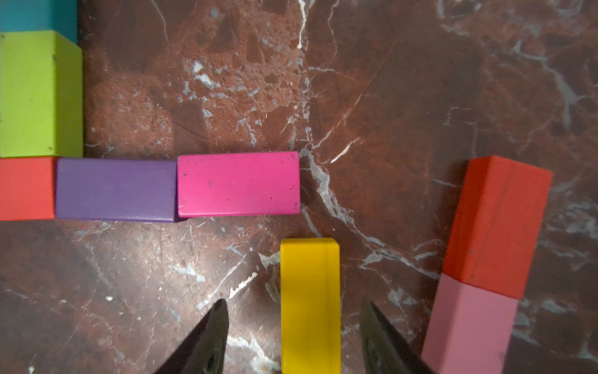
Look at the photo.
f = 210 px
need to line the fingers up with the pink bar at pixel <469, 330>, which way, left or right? right
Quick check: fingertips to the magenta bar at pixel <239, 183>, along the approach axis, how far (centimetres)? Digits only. 3.0
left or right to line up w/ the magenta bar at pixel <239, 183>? left
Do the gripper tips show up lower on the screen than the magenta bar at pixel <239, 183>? yes
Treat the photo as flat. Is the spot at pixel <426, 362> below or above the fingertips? below
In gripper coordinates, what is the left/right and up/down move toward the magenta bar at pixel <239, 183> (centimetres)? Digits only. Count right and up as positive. -2.7, 4.3
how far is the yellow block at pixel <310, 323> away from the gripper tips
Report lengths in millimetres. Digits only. 15
